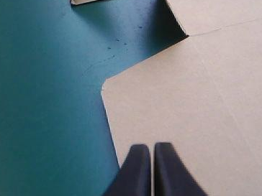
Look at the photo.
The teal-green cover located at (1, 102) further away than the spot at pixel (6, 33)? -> No
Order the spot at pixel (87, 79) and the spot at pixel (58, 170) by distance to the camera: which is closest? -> The spot at pixel (58, 170)
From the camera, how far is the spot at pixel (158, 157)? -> 104 mm
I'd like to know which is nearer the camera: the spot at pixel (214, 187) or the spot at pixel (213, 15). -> The spot at pixel (214, 187)
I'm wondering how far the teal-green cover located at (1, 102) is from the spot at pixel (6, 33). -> 94 mm
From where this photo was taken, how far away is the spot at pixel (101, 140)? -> 289 mm
